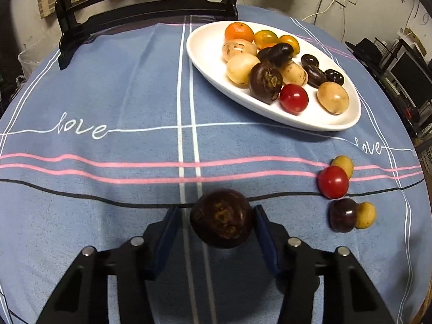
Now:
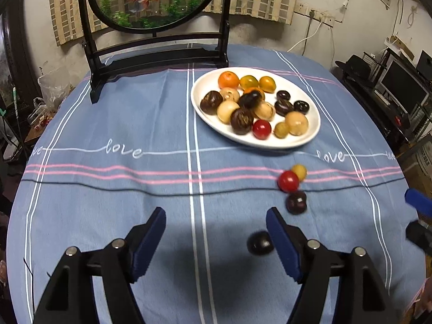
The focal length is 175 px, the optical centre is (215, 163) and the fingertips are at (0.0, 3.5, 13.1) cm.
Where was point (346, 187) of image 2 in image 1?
[386, 190]
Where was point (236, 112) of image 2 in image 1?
[260, 68]
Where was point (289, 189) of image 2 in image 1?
[335, 195]
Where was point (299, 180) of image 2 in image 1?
[345, 181]
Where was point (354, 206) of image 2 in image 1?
[392, 215]
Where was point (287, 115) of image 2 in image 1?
[322, 85]
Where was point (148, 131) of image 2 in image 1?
[120, 97]
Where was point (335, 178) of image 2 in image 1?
[376, 177]
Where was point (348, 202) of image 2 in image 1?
[387, 210]
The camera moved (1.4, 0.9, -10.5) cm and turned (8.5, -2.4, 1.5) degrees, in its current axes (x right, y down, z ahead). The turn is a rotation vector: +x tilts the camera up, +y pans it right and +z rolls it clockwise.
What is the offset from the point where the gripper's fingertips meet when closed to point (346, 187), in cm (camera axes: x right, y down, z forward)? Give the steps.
In image 1: (386, 190)
Lens distortion: too large to triangulate
Depth ~ 23.7 cm
Right of the camera ~ 22.6 cm
Down from the camera ~ 4.2 cm
From the fingertips = (right, down, depth) - fingertips = (22.6, 4.2, 23.7) - (0.0, 3.5, 13.1) = (22.6, 0.7, 10.6) cm
Is that point where the fingertips would close? no
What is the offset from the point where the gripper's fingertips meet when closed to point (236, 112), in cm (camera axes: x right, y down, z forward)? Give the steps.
In image 1: (260, 68)
Lens distortion: too large to triangulate
Depth ~ 25.5 cm
Right of the camera ~ 3.2 cm
Down from the camera ~ -7.7 cm
From the fingertips = (right, down, depth) - fingertips = (3.2, -7.7, 25.5) - (0.0, 3.5, 13.1) = (3.2, -11.2, 12.4) cm
Is that point where the fingertips would close? no
